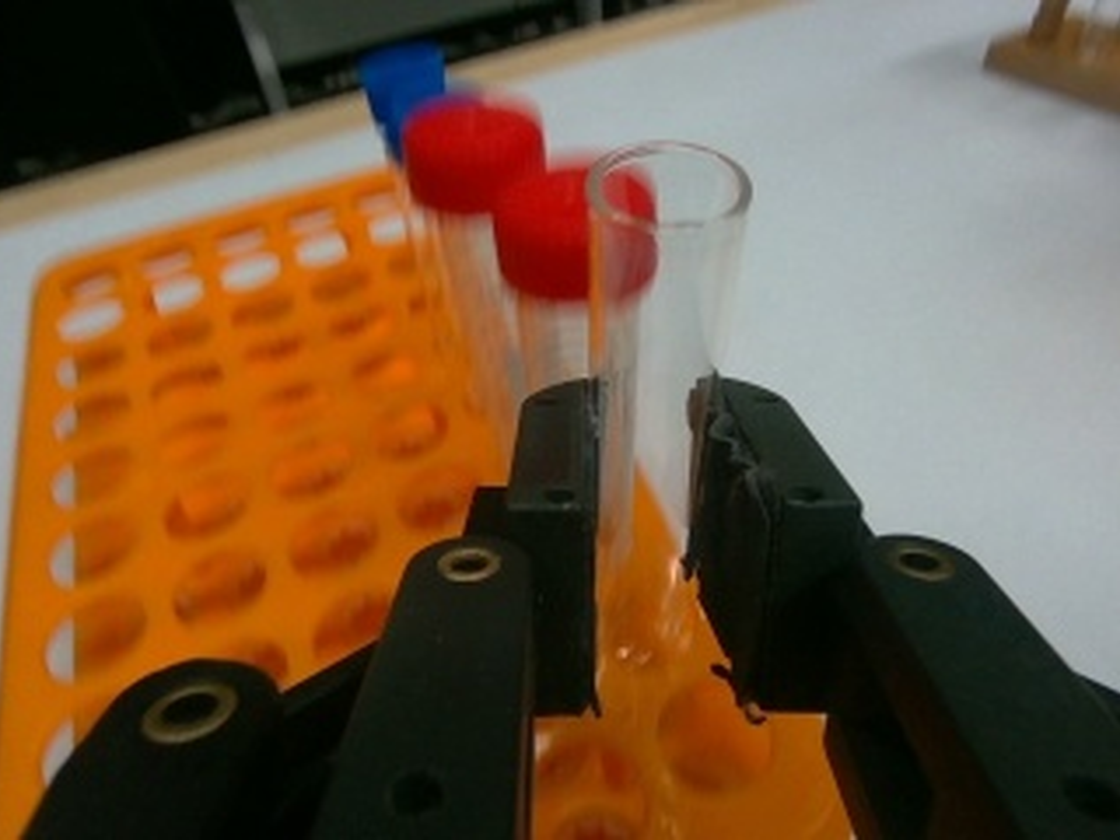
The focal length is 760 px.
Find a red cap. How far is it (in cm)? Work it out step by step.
Pixel: (470, 141)
Edge pixels: (404, 155), (544, 155)
Size in the image = 544 - 404 = 140 px
Physical size ≈ 2.0 cm
Distance from the camera = focal length * physical size / size in the image = 760 * 2.0 / 140 = 10.9 cm
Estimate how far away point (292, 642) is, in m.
0.14
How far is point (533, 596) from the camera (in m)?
0.07
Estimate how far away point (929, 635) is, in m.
0.06
